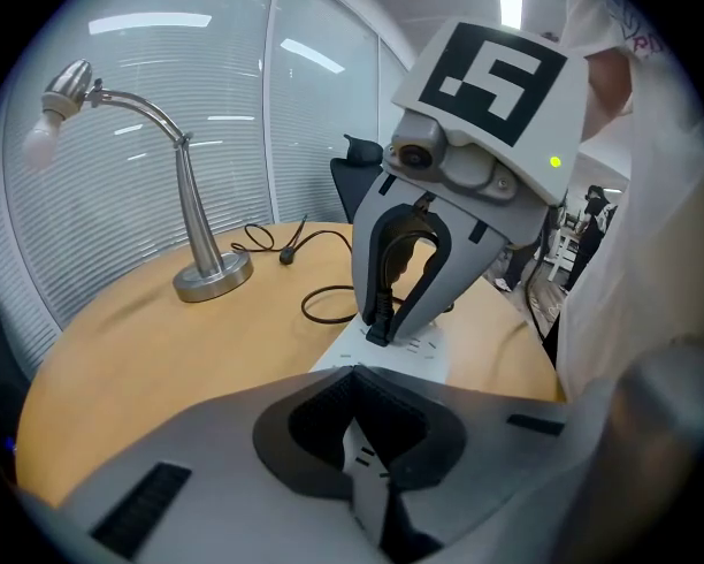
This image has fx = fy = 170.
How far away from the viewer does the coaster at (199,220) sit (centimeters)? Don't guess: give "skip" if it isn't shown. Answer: skip
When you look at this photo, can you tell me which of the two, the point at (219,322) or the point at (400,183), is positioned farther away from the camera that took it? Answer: The point at (219,322) is more distant.
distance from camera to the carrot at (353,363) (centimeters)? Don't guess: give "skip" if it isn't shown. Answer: skip
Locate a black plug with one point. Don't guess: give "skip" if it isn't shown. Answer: (382,312)
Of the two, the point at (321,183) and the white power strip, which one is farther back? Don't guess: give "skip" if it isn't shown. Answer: Looks like the point at (321,183).
